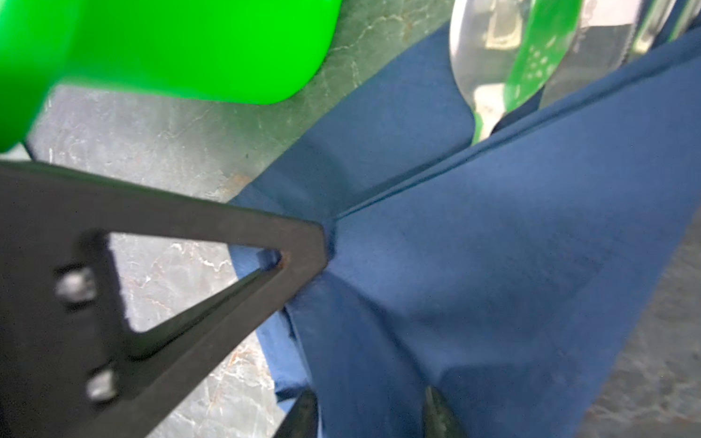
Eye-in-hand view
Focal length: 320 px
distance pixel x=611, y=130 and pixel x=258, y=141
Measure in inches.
5.6 inches

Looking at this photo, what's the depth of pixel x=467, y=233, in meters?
0.095 meters

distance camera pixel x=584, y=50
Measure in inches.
3.4 inches

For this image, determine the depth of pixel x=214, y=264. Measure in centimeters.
18.2 centimeters

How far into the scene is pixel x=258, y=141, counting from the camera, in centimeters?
16.2 centimeters

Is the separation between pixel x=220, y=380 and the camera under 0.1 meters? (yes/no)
no

